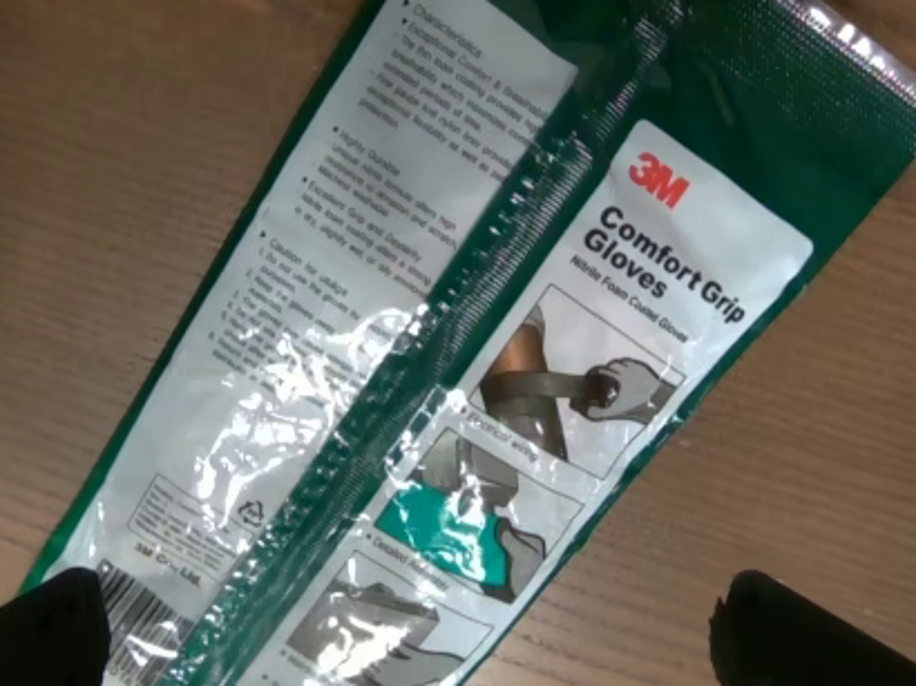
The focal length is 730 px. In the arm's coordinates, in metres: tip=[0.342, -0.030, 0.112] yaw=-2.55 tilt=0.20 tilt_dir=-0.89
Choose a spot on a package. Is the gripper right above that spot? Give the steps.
Package: at (606, 132)
Where the gripper would land: (410, 382)
Offset right in the image ≈ 0.048 m
Offset up in the image ≈ 0.065 m
Image right, in the arm's axes = (cos(yaw), sin(yaw)) = (cos(-2.55), sin(-2.55)) = (-0.830, -0.558)
Image up, in the arm's axes = (-sin(yaw), cos(yaw)) = (0.558, -0.830)
Move = offset right × image right + offset up × image up = 0.048 × (-0.830, -0.558) + 0.065 × (0.558, -0.830) = (-0.004, -0.081) m
Goal = tip + move = (0.342, -0.030) + (-0.004, -0.081) = (0.338, -0.111) m
Distance to move = √((-0.004)² + (-0.081)²) = 0.081 m
Lined up (within 0.02 m)? 0.081 ≥ 0.02, so no
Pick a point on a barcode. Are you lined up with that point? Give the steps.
Barcode: at (148, 629)
Where the gripper would land: (410, 382)
Offset right in the image ≈ -0.080 m
Offset up in the image ≈ -0.082 m
Image right, in the arm's axes = (cos(yaw), sin(yaw)) = (cos(-2.55), sin(-2.55)) = (-0.830, -0.558)
Image up, in the arm's axes = (-sin(yaw), cos(yaw)) = (0.558, -0.830)
Move = offset right × image right + offset up × image up = -0.080 × (-0.830, -0.558) + (-0.082) × (0.558, -0.830) = (0.021, 0.113) m
Goal = tip + move = (0.342, -0.030) + (0.021, 0.113) = (0.363, 0.083) m
Distance to move = √(0.021² + 0.113²) = 0.115 m
Lined up (within 0.02 m)? 0.115 ≥ 0.02, so no
